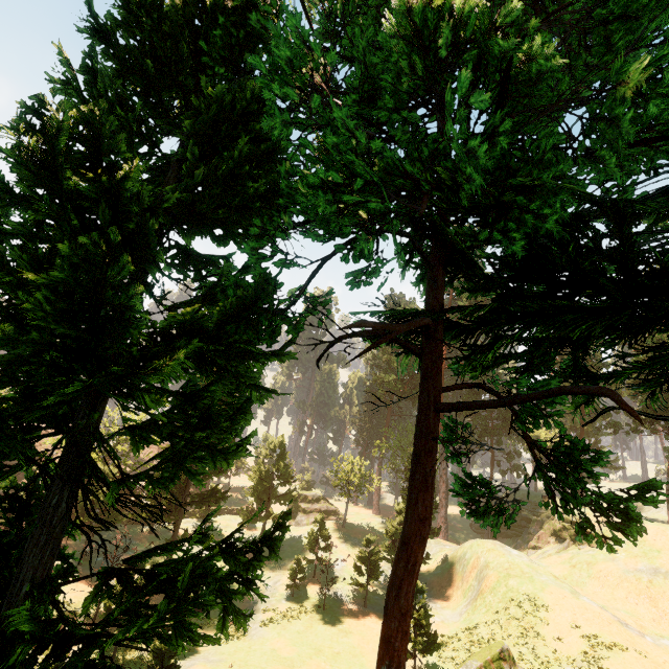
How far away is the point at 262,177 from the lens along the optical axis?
7262 millimetres

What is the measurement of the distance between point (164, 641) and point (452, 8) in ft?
30.3

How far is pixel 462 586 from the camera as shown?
113ft

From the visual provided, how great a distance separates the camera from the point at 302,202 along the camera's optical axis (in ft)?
15.9

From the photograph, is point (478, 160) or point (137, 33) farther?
point (137, 33)

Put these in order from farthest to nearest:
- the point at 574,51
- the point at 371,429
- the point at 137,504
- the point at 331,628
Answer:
1. the point at 371,429
2. the point at 331,628
3. the point at 137,504
4. the point at 574,51

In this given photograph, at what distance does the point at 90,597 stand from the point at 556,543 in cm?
5125

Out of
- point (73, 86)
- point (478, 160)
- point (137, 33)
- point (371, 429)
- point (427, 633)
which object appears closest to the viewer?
point (478, 160)

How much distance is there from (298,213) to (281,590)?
1524 inches

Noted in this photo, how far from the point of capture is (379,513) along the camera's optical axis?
60.7m

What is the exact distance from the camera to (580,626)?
2483cm

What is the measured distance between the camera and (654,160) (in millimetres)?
4875

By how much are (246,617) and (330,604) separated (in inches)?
1287

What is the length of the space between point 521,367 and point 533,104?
610 cm

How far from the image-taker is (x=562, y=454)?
25.7 feet

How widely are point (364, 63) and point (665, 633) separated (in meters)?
42.2

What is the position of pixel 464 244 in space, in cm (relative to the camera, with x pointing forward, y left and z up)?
(925, -360, 250)

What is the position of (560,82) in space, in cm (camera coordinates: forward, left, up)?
(438, -297, 331)

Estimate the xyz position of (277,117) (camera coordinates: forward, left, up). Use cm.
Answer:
(373, 64, 242)

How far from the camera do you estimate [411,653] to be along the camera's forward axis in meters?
22.7

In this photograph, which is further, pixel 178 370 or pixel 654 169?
pixel 654 169

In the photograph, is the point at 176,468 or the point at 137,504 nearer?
the point at 176,468

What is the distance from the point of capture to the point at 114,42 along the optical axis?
7.55m
